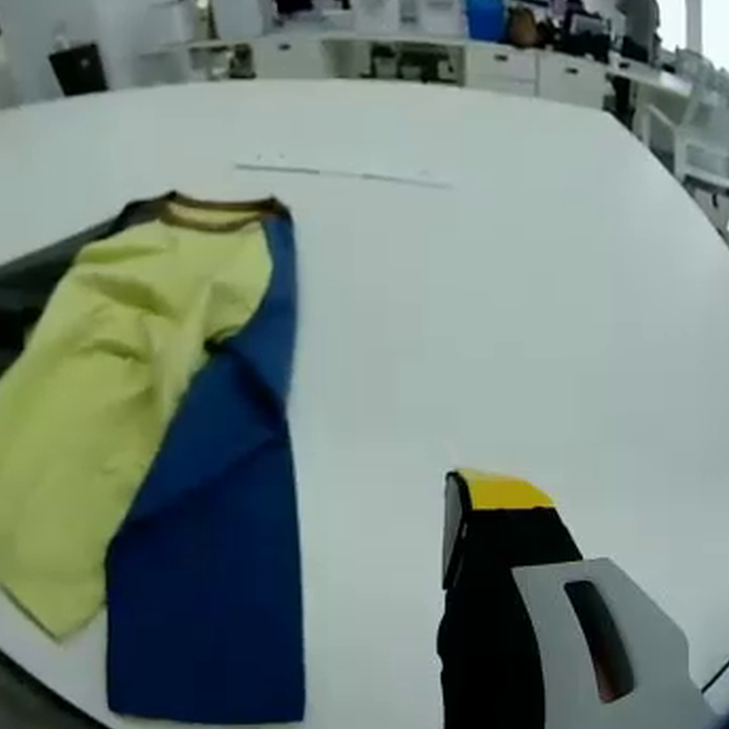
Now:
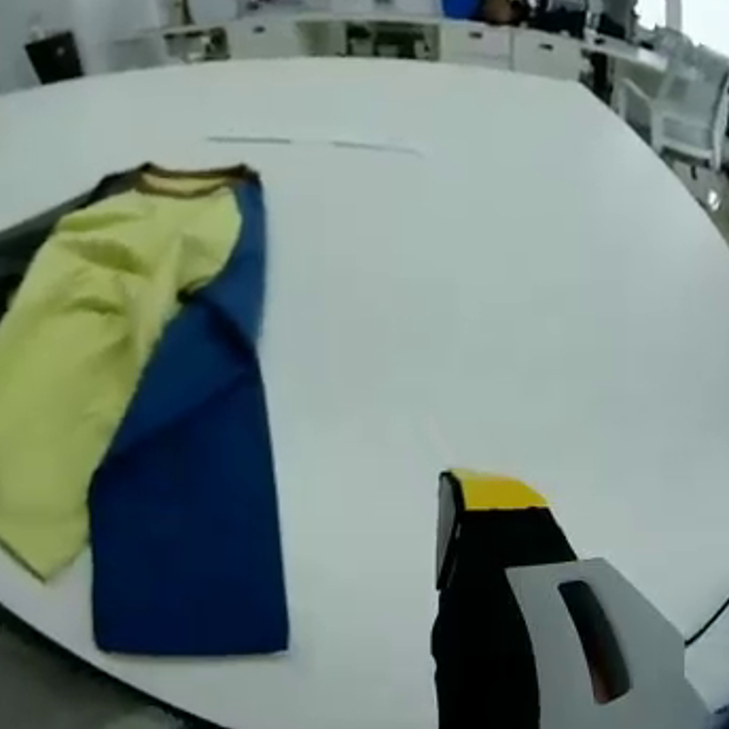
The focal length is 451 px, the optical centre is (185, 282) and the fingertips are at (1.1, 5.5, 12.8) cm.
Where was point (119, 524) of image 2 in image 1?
[137, 588]
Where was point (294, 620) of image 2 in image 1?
[310, 687]
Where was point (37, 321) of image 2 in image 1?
[55, 360]
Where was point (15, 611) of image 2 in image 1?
[27, 668]
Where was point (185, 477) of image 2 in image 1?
[208, 545]
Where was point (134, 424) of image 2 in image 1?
[157, 486]
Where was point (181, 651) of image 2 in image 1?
[196, 718]
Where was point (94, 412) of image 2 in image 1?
[114, 467]
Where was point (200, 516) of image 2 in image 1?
[221, 585]
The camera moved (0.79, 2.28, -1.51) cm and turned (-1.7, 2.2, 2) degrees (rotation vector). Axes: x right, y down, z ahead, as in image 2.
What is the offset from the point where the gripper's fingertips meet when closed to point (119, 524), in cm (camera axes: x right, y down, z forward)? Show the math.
Same point in image 1: (137, 588)
Lens distortion: too large to triangulate
Estimated depth: about 19.4 cm
Right of the camera: about -3.2 cm
Down from the camera: about 11.7 cm
From the fingertips = (right, down, depth) - fingertips = (-3.2, 11.7, 19.4) - (1.1, 5.5, 12.8) = (-4.3, 6.2, 6.6) cm
If I closed now, would that point be between the fingertips? no
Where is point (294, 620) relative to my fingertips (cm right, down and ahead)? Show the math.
Same point in image 1: (310, 687)
Lens distortion: too large to triangulate
Estimated depth: about 14.7 cm
Right of the camera: about 4.6 cm
Down from the camera: about 14.4 cm
From the fingertips = (right, down, depth) - fingertips = (4.6, 14.4, 14.7) - (1.1, 5.5, 12.8) = (3.5, 8.9, 1.9) cm
If I closed now, would that point be between the fingertips? no
